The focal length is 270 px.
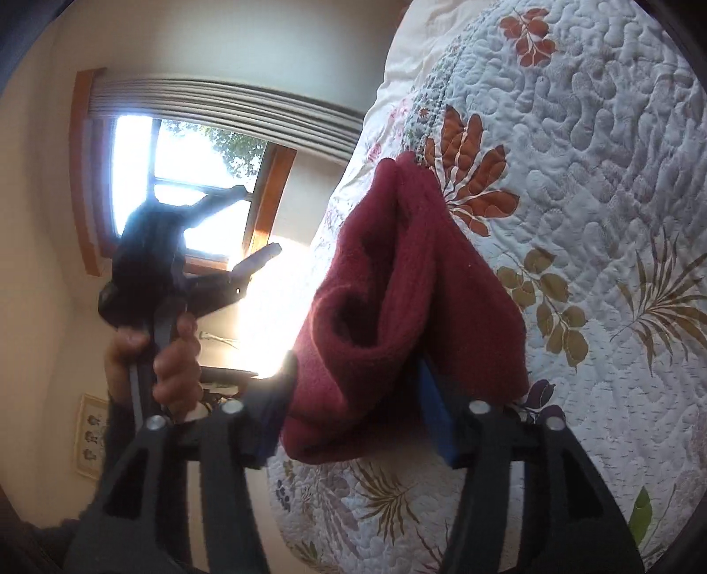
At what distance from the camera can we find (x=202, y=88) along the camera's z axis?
3.492 ft

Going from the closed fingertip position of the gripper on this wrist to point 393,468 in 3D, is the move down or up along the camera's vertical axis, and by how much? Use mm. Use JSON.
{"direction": "down", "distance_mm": 115}

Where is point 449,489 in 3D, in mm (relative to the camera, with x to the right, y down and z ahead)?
(67, 144, 147)

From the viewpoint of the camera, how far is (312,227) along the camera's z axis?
207.8 cm

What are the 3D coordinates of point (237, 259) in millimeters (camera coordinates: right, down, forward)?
(-1114, -285, 2356)

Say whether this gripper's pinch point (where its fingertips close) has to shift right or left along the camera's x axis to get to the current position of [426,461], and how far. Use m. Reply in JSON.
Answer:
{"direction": "right", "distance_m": 0.052}

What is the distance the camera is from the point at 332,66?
1.204 meters

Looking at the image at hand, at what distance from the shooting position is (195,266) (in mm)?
2165

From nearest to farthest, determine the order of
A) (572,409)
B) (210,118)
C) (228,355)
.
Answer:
(572,409)
(210,118)
(228,355)

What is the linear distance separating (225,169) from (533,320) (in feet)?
7.000

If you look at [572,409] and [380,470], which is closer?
[572,409]

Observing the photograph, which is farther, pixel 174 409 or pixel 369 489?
pixel 369 489

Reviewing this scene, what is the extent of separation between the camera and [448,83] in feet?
0.738

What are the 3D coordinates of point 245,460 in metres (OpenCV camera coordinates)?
(-0.031, 0.048, 0.060)

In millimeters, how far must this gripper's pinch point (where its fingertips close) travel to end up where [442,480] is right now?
123

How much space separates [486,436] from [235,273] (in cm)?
24.8

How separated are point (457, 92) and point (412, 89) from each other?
57.6 centimetres

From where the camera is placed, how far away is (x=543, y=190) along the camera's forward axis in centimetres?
16.6

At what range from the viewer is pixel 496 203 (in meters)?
0.203

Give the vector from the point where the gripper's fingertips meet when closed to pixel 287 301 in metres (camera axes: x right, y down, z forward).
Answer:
(-0.667, 0.079, 2.439)

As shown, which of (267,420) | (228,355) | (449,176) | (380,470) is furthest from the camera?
(228,355)

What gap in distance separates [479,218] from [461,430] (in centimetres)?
19.6

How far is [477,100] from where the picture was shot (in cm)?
19.7

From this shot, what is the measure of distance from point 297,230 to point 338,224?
108.4 cm

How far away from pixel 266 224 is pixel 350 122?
1.024 m

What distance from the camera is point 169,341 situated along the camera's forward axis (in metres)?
0.171

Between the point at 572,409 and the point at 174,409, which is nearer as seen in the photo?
the point at 572,409
